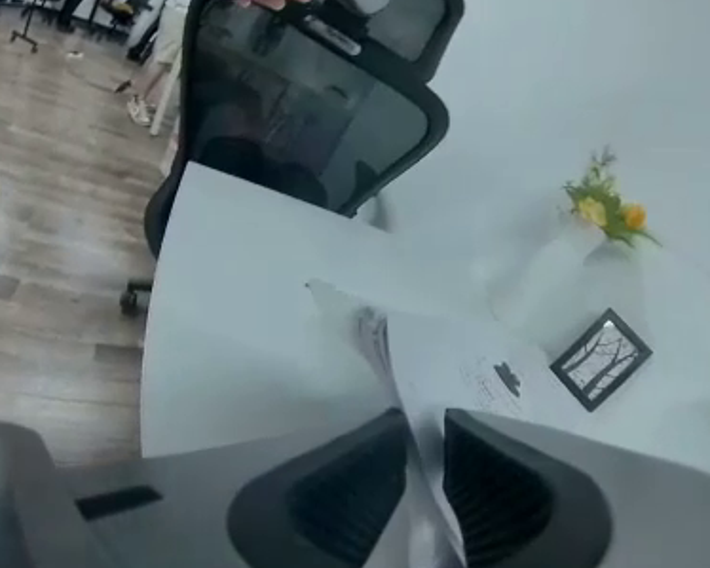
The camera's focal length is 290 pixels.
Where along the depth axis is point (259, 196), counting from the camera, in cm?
35.5 centimetres
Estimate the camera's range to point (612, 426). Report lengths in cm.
35.4 centimetres
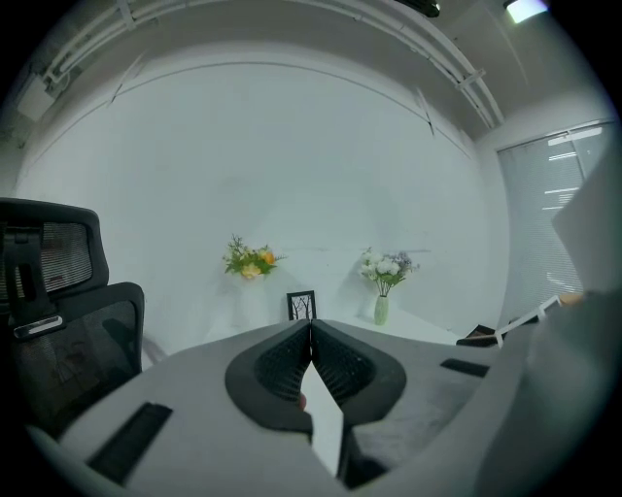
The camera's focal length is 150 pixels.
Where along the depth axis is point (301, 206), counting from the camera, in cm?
57.7 centimetres
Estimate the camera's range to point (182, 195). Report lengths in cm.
45.5 centimetres
